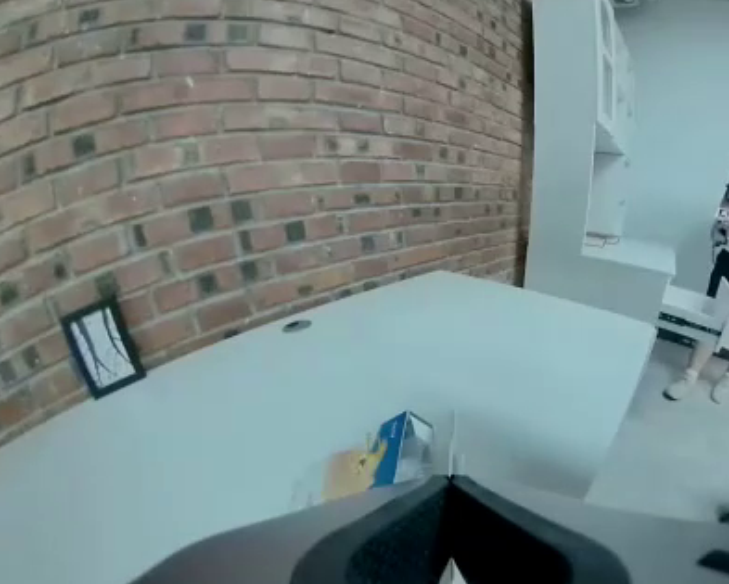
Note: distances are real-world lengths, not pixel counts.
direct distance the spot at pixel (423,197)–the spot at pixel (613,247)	39 inches
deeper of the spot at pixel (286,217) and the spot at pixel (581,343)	the spot at pixel (286,217)
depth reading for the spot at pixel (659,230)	47 inches
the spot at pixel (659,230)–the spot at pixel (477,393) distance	80 inches
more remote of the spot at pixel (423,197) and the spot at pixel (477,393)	the spot at pixel (423,197)
